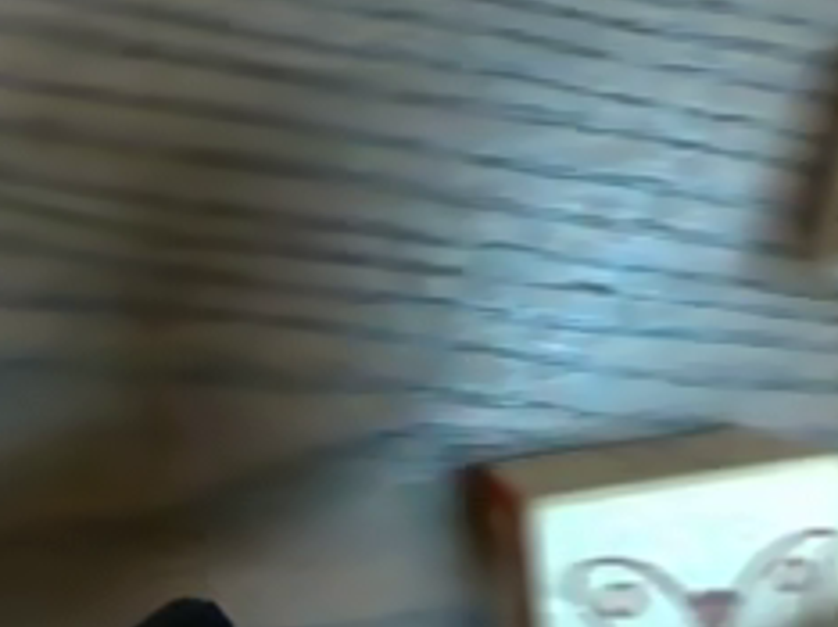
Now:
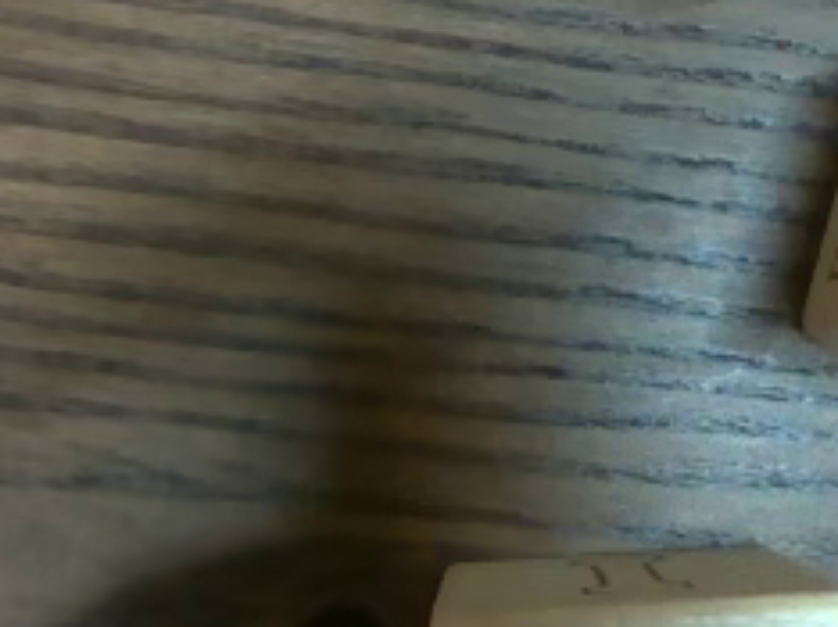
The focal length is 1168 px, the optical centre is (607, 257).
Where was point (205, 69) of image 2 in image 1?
[308, 15]
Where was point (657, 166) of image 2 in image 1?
[691, 119]
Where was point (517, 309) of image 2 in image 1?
[571, 236]
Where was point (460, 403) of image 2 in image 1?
[521, 313]
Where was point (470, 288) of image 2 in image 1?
[537, 216]
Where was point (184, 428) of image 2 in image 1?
[292, 329]
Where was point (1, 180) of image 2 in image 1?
[124, 106]
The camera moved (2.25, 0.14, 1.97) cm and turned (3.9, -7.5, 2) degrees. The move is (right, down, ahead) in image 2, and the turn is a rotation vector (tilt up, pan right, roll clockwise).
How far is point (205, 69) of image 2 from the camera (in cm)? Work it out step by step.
Same point in image 1: (308, 15)
Lens distortion: small
Corrected for the turn = (308, 15) rotated by (-3.9, 7.5, -2) degrees = (462, 109)
Shift in x = 462 − 205 = 257 px
Pixels from centre = 462 − 607 = -145 px
Depth = (focal length × move right − pixels from centre × move ahead) / shift = (1168 × 2.25 − (-145) × 1.97) / 257 = (2628 − (-285.65)) / 257 = 2913.65 / 257 = 11.3 cm
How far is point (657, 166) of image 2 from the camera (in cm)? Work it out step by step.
Same point in image 1: (691, 119)
Lens distortion: small
Corrected for the turn = (691, 119) rotated by (-3.9, 7.5, -2) degrees = (843, 192)
Shift in x = 843 − 657 = 186 px
Pixels from centre = 843 − 607 = 236 px
Depth = (focal length × move right − pixels from centre × move ahead) / shift = (1168 × 2.25 − 236 × 1.97) / 186 = (2628 − 464.92) / 186 = 2163.08 / 186 = 11.6 cm
